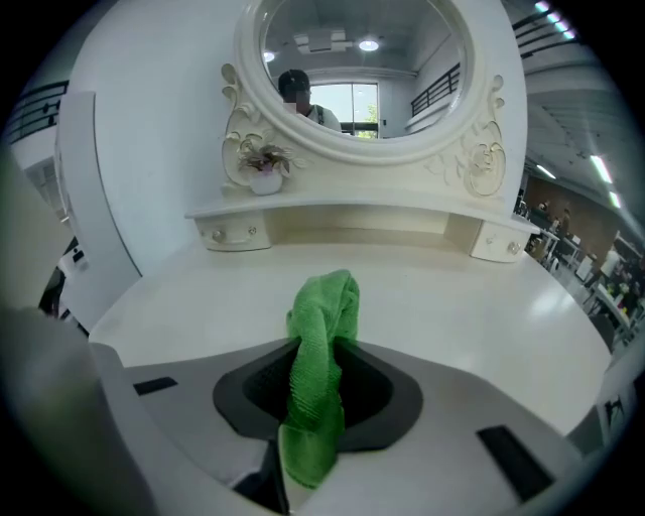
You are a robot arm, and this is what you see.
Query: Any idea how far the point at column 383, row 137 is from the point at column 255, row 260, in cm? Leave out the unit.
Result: 33.7
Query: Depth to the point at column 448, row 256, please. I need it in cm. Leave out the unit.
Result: 22.6
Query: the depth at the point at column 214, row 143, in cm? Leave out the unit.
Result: 29.0
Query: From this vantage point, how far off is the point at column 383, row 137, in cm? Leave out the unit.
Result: 23.9
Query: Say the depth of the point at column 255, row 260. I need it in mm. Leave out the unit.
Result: 245
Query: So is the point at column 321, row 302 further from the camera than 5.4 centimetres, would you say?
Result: Yep.
